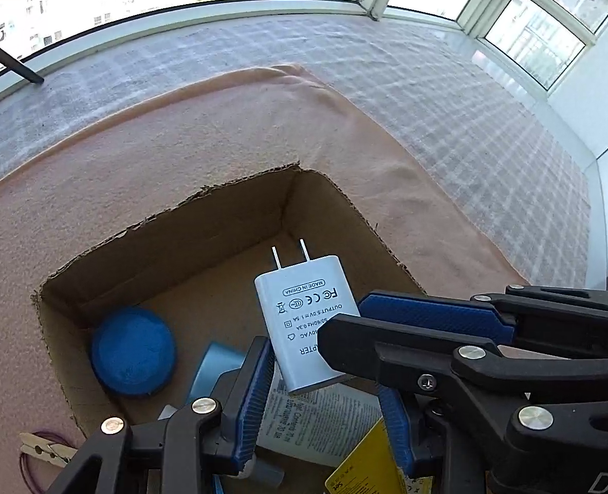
Could you tell me how far apart the point at [382, 181] and the point at [181, 140] really are? Give it in inches. A rough figure will do.

7 inches

Now find how far the point at [273, 435] is from the point at [385, 199]. Give it in inches. A rough figure will do.

9 inches

Taking 4 inches as the threshold, is the point at [181, 140] beyond it from the camera?

Yep

For this photo, is the point at [385, 199] or the point at [303, 302] closer to the camera?

The point at [303, 302]

